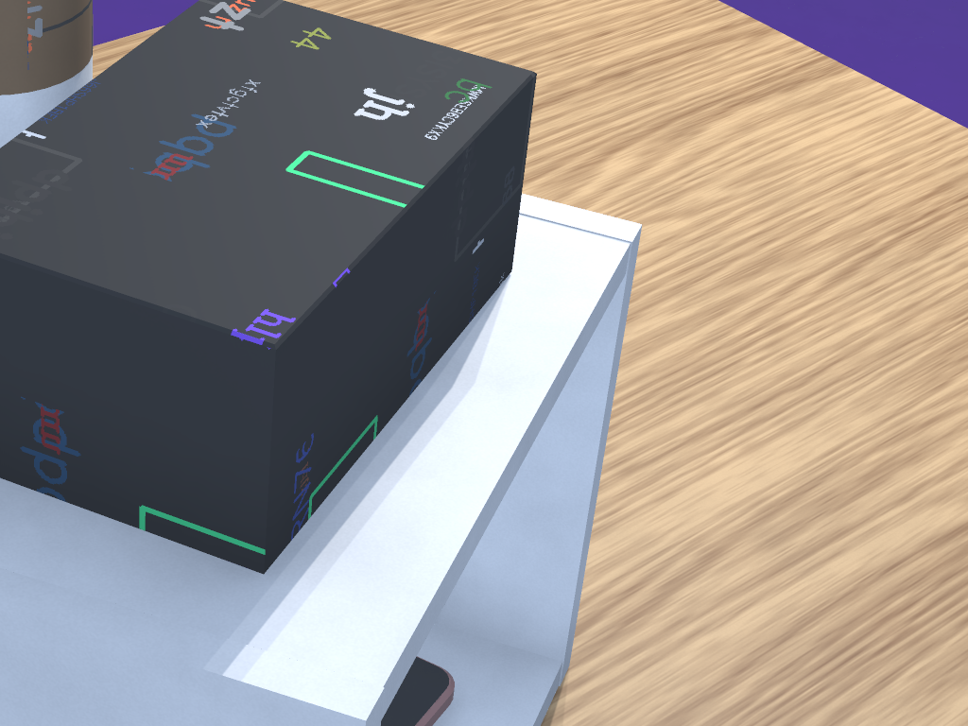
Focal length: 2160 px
the surface at x=706, y=83 compared to the surface at x=362, y=601, nearer: The surface at x=362, y=601
the surface at x=369, y=83 compared to the surface at x=753, y=220, nearer: The surface at x=369, y=83
the surface at x=611, y=197 compared to the surface at x=163, y=458, nearer: The surface at x=163, y=458
estimated depth of the surface at x=202, y=264: 508 mm
